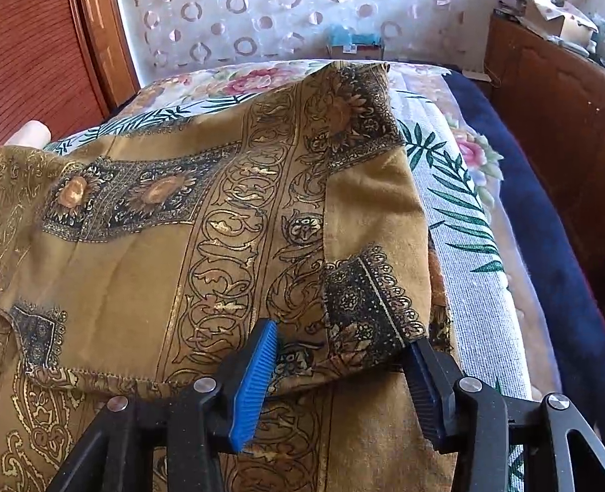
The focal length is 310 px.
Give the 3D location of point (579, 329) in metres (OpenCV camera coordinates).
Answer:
(0.438, 0.136, 0.334)

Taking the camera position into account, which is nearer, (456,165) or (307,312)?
(307,312)

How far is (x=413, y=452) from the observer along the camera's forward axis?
0.308 feet

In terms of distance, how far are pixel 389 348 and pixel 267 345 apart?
1.67 inches

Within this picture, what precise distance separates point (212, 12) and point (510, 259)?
6.823 feet

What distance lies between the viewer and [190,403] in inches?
2.81

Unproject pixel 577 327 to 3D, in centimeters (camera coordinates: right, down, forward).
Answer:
(43.5, 13.3, 33.7)

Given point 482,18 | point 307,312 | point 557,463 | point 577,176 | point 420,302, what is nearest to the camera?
point 557,463

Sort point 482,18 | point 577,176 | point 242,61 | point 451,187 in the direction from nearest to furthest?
point 451,187 → point 577,176 → point 482,18 → point 242,61

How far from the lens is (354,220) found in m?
0.156

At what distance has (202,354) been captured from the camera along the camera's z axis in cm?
13.1

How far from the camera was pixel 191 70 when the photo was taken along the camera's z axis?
1.844 metres

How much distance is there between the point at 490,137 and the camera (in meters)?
0.704

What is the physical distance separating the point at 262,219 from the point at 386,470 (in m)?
0.144

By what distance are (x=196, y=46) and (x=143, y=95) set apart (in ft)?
2.932

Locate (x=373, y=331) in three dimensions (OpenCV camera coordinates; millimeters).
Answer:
(25, 31, 106)

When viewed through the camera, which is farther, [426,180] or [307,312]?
[426,180]

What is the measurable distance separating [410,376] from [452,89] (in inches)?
45.60

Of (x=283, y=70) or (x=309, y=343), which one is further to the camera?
(x=283, y=70)

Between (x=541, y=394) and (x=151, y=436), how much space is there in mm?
452

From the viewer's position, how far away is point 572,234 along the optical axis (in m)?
0.888

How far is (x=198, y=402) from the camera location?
0.237 feet

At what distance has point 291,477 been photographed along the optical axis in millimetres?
95
